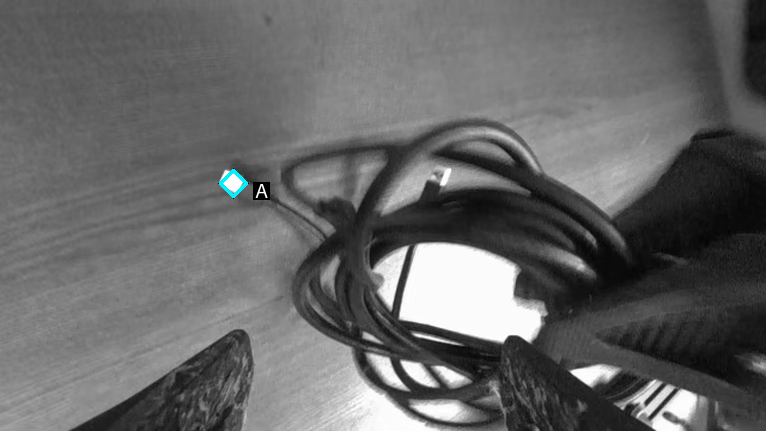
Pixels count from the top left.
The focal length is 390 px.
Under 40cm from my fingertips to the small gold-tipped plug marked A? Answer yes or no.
Yes
